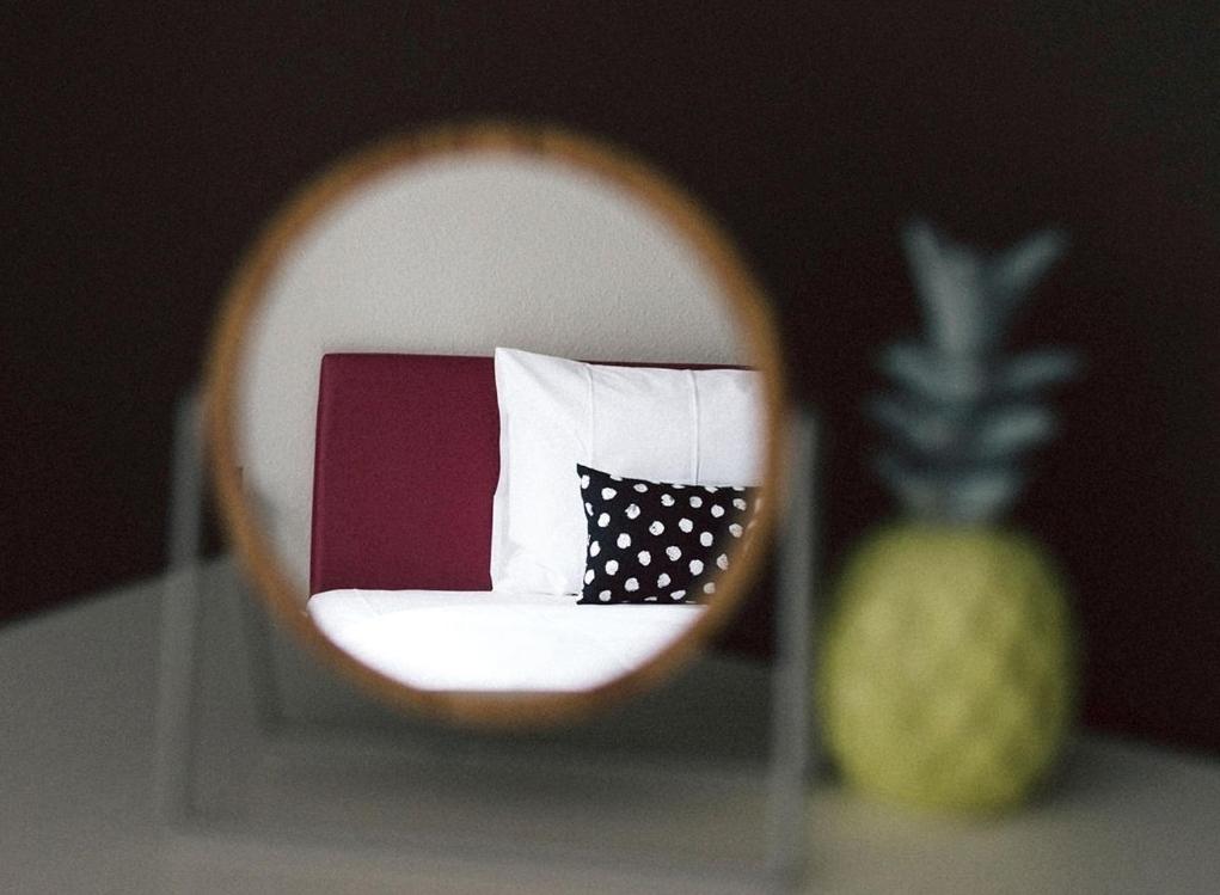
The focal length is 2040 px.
<question>How far does the pineapple at (952, 562) sit from the round mirror at (500, 422), in cm?</question>
<answer>16.2</answer>
<question>Measure the width of the wooden mirror frame from the image. Answer in cm.</question>
<answer>20.3</answer>
<question>real length of the pineapple, in cm?</question>
<answer>19.1</answer>
